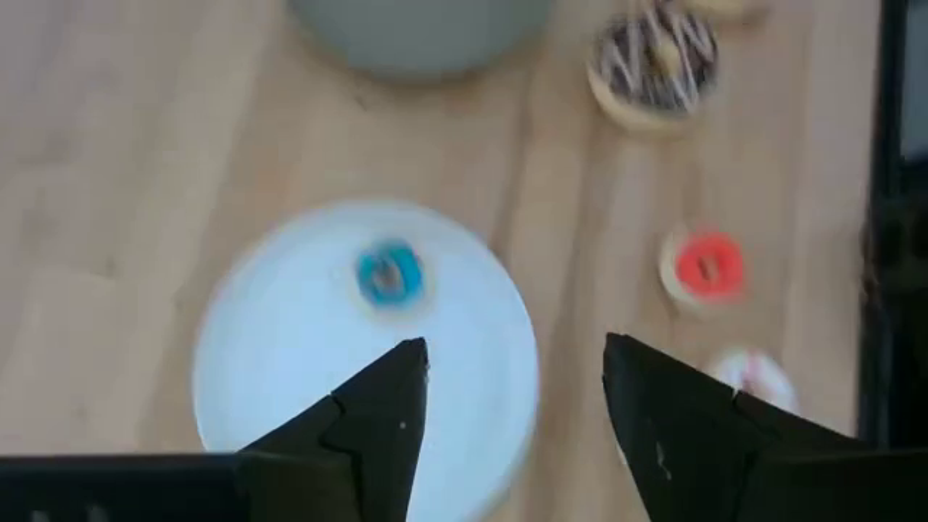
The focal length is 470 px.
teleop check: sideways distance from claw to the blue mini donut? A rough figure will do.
The TCP must translate sideways to align with the blue mini donut, by 2in to the left.
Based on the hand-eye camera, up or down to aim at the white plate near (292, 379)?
The gripper, to aim squarely at the white plate, must move in the image down.
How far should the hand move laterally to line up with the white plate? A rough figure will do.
I need to move sideways to line up with the white plate, and the move is 5in to the left.
